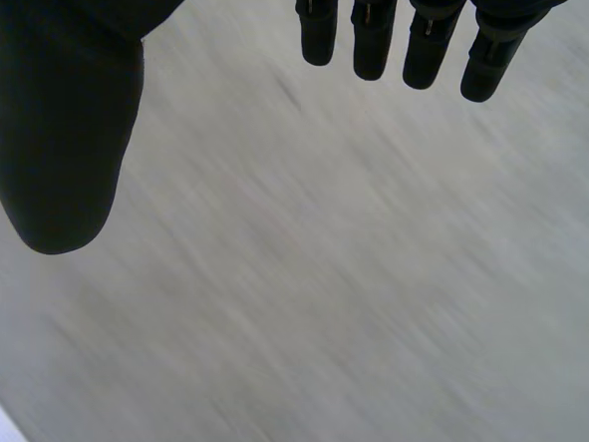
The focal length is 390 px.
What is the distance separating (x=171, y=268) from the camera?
0.56m

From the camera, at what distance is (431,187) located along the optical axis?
0.62 m

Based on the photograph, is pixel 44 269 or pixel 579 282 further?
pixel 579 282

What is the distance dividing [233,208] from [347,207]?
171 mm

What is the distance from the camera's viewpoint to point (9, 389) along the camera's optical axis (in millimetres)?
512

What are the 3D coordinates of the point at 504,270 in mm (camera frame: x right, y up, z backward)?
(341, -81, -632)

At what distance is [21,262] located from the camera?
20.72 inches

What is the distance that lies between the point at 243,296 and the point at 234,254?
0.06 metres

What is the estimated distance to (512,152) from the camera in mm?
646

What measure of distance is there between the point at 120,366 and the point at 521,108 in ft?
2.44

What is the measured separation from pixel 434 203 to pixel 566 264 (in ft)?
0.84

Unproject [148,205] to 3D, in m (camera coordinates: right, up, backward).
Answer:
(-0.206, 0.023, -0.557)

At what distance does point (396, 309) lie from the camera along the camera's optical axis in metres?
0.60

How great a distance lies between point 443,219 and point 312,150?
236 mm

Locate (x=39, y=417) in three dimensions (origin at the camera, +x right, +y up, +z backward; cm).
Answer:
(-33.6, -25.8, -51.5)

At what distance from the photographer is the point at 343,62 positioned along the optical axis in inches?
24.34

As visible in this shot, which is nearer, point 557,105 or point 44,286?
point 44,286

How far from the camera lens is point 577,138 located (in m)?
0.67

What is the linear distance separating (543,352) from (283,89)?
594mm

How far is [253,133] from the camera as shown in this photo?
1.931 ft

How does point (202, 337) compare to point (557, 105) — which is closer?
point (202, 337)
